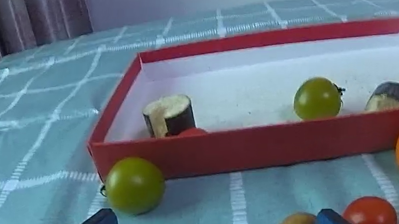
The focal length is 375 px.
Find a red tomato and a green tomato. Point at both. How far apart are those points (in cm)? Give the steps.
Red tomato: at (370, 214), depth ≈ 16.5 cm
Green tomato: at (317, 99), depth ≈ 26.0 cm
Offset in the image plane ≈ 6.1 cm
Depth offset = 26.0 - 16.5 = 9.5 cm
Straight-line distance = √(offset in the image plane² + depth offset²) = √(6.1² + 9.5²) = 11.3 cm
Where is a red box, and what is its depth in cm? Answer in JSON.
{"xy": [278, 150], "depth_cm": 23.2}
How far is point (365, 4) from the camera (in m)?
0.60
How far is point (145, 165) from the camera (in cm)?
21.5
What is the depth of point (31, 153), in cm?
30.5
